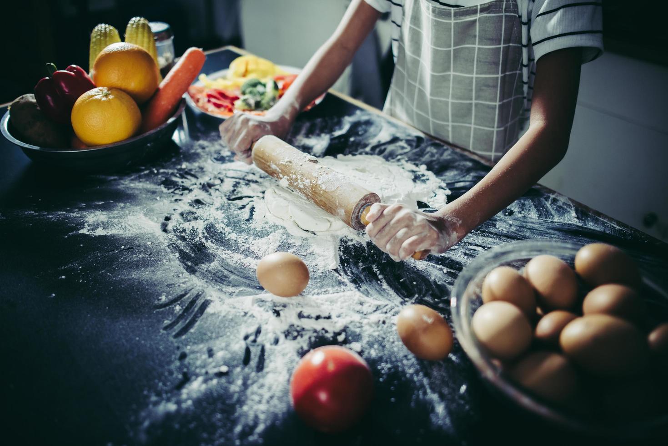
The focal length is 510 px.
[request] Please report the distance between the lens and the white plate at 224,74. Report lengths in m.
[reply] Approximately 0.939 m
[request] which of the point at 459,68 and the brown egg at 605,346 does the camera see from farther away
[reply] The point at 459,68
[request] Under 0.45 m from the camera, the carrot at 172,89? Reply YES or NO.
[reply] NO
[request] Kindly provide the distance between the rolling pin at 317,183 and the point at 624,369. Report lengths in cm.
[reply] Approximately 35.6 cm
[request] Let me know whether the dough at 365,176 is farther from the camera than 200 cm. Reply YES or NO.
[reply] NO
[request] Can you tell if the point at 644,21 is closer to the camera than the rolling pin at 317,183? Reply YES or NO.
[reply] NO
